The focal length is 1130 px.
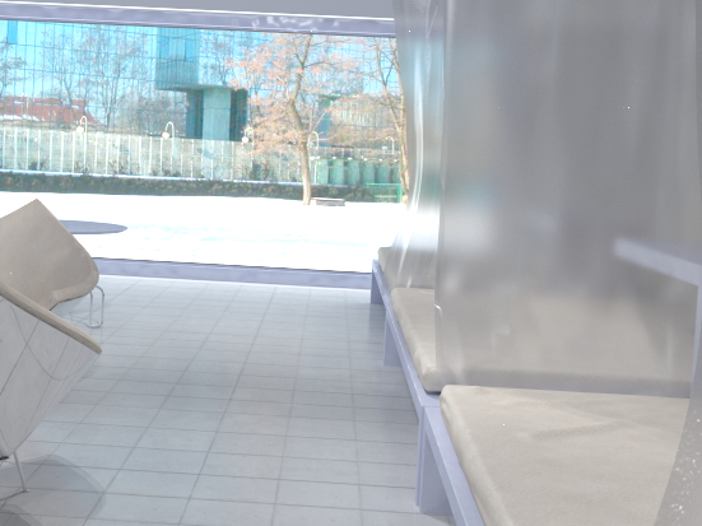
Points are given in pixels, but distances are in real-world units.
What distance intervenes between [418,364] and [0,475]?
1345 mm

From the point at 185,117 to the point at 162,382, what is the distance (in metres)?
5.50

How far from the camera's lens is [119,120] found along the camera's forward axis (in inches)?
393

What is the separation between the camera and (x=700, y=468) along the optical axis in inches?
46.3

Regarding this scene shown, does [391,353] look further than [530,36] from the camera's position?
Yes

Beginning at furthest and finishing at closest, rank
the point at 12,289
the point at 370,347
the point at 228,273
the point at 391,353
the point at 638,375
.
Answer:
1. the point at 228,273
2. the point at 370,347
3. the point at 391,353
4. the point at 638,375
5. the point at 12,289

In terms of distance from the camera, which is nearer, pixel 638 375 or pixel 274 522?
pixel 274 522

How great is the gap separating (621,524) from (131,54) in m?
8.54

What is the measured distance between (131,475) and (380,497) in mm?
766

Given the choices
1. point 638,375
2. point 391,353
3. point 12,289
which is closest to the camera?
point 12,289

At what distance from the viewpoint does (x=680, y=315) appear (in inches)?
132

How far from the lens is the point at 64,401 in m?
4.37

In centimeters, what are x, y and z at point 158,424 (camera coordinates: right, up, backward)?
(-70, -59, -412)

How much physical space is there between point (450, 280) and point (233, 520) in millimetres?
917

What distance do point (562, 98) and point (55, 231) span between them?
2.36 m

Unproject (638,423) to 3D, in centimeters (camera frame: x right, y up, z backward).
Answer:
(70, -39, -284)

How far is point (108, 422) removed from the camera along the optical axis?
411 centimetres

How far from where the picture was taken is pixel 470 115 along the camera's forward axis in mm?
3266

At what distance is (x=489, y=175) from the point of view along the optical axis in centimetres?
329

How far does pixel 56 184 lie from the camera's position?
32.9 ft

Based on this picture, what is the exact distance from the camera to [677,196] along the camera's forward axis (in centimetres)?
333

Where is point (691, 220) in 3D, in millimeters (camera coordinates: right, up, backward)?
(977, 123, -3324)

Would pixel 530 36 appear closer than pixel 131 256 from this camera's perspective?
Yes
